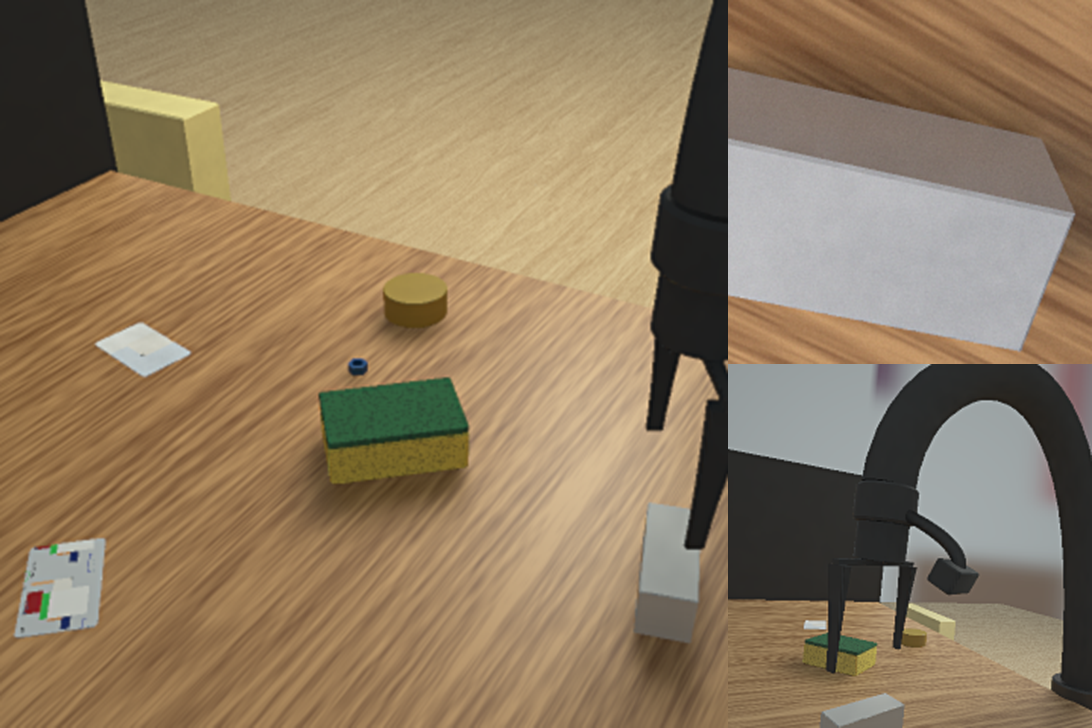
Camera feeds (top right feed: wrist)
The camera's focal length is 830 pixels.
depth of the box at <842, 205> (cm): 16.1
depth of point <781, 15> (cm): 18.1
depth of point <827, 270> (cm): 16.8
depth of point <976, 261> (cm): 16.8
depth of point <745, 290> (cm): 16.9
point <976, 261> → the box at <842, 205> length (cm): 3.0
